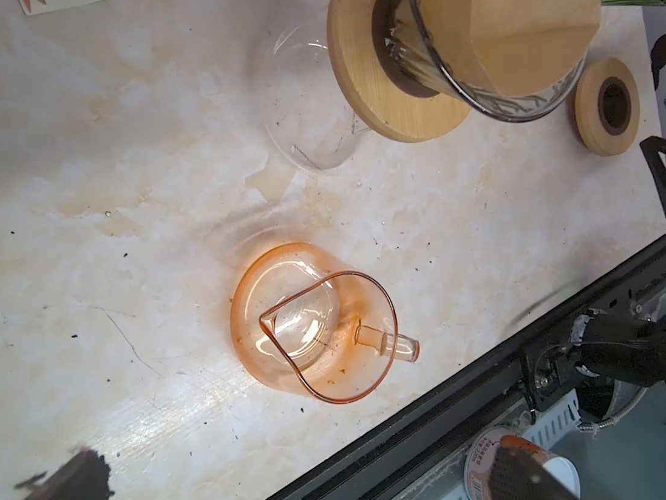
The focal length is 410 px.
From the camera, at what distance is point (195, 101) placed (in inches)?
11.12

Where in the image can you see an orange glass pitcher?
(312,333)

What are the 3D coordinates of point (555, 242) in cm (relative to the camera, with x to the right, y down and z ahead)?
(24.6, -0.9, 48.1)

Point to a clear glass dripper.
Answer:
(451, 69)

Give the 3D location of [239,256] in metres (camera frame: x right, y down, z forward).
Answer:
(-0.071, 0.004, 0.301)

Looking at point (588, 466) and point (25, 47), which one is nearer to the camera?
point (25, 47)

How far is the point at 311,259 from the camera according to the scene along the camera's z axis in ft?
1.062

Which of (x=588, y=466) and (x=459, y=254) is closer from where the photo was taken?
(x=459, y=254)

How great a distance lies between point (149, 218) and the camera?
269 mm

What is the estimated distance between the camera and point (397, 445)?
37.6 cm

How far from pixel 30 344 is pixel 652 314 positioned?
682 mm

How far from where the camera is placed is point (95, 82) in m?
0.251

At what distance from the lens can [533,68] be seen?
0.601 feet

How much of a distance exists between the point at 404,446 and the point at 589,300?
290 millimetres

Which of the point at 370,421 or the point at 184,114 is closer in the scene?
the point at 184,114

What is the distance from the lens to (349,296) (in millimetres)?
339

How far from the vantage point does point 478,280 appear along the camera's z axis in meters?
0.423

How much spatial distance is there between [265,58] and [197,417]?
0.255 metres

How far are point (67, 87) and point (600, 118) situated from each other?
51.5 centimetres

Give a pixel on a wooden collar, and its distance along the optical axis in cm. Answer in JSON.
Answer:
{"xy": [363, 57], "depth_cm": 20.6}
